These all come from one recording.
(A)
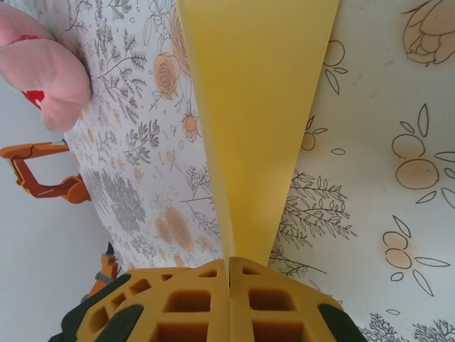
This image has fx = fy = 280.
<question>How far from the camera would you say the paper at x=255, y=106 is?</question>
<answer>It's roughly 13.0 cm from the lens.</answer>
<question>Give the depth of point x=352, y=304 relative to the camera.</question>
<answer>Approximately 13.6 cm.</answer>
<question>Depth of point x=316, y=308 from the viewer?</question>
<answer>Estimated at 6.2 cm.</answer>
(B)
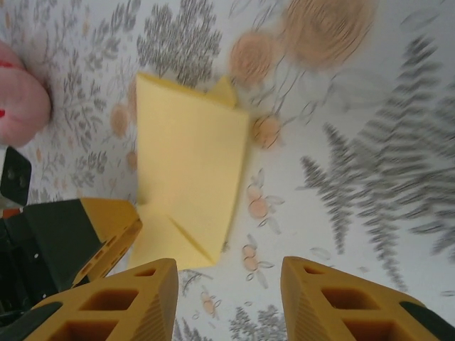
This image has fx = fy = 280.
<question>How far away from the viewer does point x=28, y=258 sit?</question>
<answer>Looks like 17.8 cm.</answer>
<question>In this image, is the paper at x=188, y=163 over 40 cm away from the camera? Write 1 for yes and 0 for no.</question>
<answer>0</answer>
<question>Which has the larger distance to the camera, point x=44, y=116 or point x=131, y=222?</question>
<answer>I think point x=44, y=116.</answer>
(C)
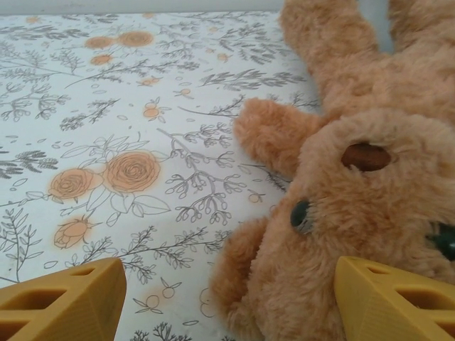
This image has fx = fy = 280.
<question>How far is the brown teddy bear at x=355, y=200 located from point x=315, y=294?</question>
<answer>Estimated: 3.7 cm.</answer>
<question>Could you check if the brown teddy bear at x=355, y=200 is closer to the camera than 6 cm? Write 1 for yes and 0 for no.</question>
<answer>0</answer>
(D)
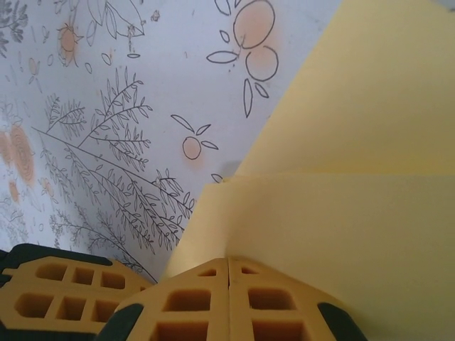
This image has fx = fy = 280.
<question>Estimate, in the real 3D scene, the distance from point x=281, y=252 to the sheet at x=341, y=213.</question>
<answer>Looks like 2.2 cm.</answer>
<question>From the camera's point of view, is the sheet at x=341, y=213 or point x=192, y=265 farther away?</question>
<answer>My answer is point x=192, y=265.</answer>
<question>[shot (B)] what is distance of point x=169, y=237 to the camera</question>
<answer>I'd estimate 21.3 cm.</answer>
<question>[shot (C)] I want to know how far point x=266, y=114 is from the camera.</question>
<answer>The camera is 19.7 cm from point x=266, y=114.</answer>
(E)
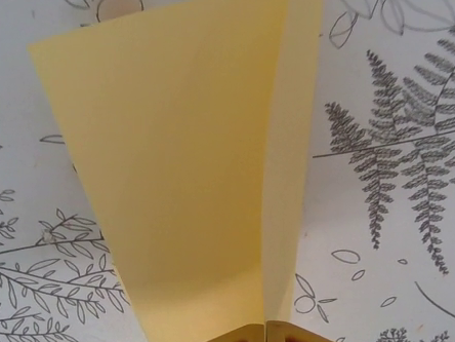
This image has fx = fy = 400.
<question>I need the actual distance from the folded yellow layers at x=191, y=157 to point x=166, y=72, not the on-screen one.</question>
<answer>Looks like 2.4 cm.</answer>
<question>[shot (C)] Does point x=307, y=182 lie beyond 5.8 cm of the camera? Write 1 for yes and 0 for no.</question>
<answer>1</answer>
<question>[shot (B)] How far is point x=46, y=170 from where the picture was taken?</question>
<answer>The camera is 40.1 cm from point x=46, y=170.</answer>
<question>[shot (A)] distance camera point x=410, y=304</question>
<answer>11.3 cm.</answer>
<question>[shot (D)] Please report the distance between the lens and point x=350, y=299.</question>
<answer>The camera is 6.6 cm from point x=350, y=299.</answer>
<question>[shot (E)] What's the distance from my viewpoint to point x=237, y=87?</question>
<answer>It's 11.3 cm away.</answer>
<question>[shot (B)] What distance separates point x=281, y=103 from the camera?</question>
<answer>Depth: 14.2 cm.</answer>
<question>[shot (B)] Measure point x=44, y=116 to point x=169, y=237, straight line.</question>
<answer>It comes to 24.9 cm.</answer>
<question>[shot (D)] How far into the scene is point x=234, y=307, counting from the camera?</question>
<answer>6.2 cm or so.</answer>
